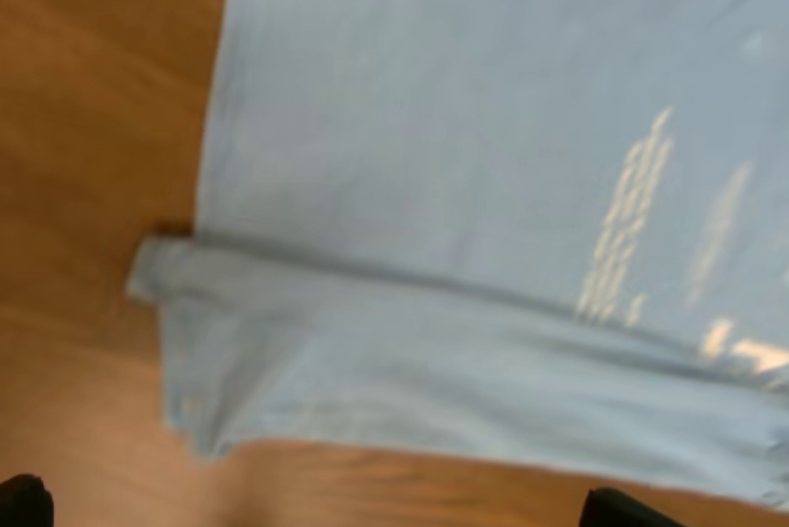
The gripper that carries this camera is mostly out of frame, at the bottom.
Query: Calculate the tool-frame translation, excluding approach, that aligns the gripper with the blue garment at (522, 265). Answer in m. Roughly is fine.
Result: right 0.13 m, down 0.06 m
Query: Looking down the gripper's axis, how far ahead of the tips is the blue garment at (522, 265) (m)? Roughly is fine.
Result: around 0.26 m
